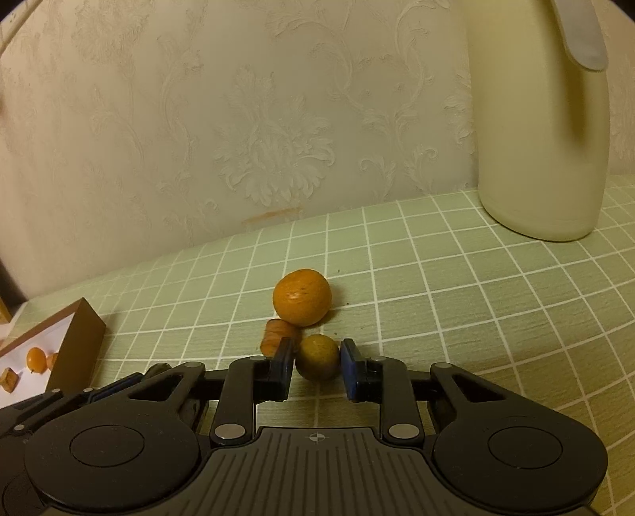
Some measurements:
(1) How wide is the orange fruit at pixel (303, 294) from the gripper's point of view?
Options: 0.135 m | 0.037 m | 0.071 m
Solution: 0.037 m
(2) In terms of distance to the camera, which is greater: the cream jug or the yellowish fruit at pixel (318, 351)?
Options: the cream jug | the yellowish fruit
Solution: the cream jug
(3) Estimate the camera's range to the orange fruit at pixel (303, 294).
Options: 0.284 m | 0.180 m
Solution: 0.180 m
